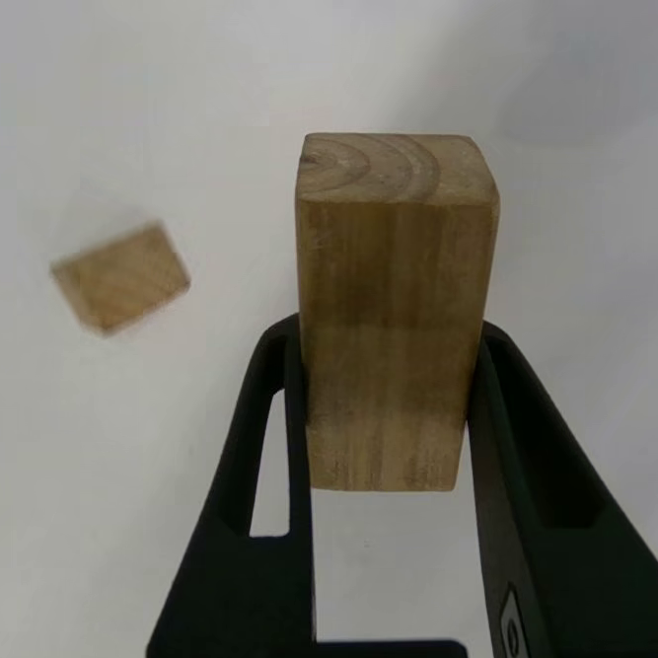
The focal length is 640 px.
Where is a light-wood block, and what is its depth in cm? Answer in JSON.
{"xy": [396, 190], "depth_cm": 9.0}
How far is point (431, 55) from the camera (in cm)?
18.1
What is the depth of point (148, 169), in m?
0.208
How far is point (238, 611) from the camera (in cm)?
6.8
